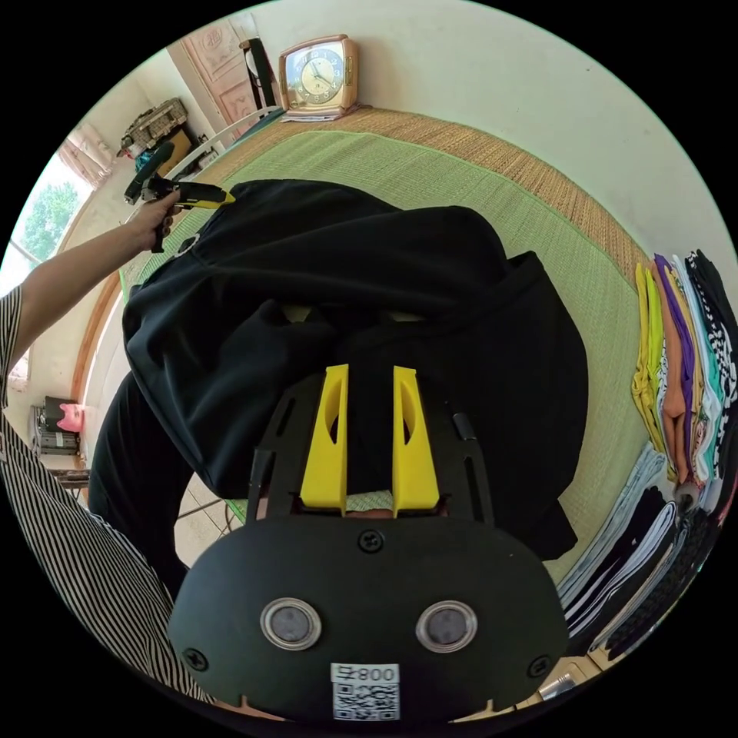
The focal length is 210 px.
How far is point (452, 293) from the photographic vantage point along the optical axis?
0.210 metres

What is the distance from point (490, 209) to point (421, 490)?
0.404 metres

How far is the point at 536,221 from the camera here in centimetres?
24.6

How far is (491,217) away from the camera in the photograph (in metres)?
0.253

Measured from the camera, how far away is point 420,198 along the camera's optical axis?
0.270m

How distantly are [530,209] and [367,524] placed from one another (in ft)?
1.587

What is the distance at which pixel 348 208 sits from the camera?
267 millimetres

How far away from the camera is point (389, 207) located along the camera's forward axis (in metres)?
0.261

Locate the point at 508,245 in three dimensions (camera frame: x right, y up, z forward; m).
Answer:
(0.197, 0.190, 0.243)

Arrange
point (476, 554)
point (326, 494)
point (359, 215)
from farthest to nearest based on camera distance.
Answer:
point (359, 215)
point (326, 494)
point (476, 554)

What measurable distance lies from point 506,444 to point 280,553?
221 millimetres

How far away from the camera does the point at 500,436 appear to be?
19.1 centimetres

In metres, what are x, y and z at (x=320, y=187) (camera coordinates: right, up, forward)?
(-0.089, 0.319, 0.275)

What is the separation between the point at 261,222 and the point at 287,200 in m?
0.062

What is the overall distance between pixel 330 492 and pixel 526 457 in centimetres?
22.1

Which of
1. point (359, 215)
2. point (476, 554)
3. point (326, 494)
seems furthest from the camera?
point (359, 215)

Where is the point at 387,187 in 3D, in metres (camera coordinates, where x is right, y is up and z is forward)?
(0.024, 0.315, 0.279)

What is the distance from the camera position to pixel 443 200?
10.48 inches

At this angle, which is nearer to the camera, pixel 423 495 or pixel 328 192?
pixel 423 495

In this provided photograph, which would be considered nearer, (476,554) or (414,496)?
(476,554)

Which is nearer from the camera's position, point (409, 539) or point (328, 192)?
point (409, 539)

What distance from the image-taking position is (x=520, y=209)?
252mm
